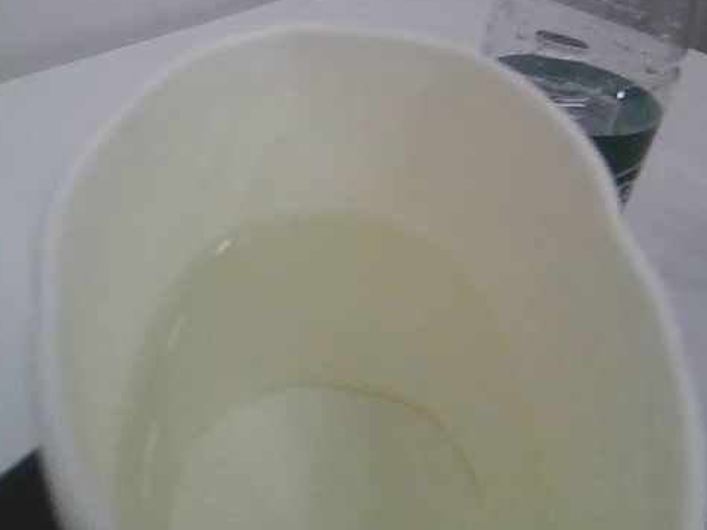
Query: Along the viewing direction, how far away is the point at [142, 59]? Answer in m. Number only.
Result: 0.38
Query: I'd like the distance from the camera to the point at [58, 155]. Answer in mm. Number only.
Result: 307
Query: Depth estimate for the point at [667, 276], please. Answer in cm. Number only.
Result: 30
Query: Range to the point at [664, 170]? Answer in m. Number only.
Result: 0.36
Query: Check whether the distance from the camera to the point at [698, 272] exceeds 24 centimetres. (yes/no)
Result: yes
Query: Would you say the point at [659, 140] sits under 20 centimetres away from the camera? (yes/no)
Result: no
